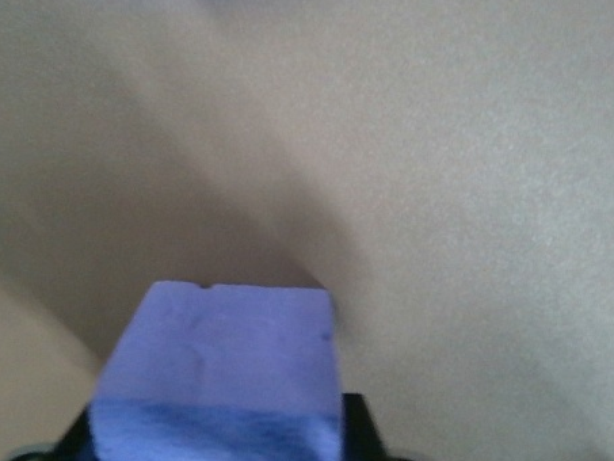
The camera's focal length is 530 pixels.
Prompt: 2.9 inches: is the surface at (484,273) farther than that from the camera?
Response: Yes.

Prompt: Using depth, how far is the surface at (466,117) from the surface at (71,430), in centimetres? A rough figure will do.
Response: 13 centimetres.

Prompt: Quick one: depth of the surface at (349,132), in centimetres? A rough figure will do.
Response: 15 centimetres.

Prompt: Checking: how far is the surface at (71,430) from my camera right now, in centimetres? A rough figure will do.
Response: 12 centimetres.

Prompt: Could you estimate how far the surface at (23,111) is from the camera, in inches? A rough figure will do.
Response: 6 inches.

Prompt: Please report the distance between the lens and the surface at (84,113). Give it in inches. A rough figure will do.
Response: 6 inches.

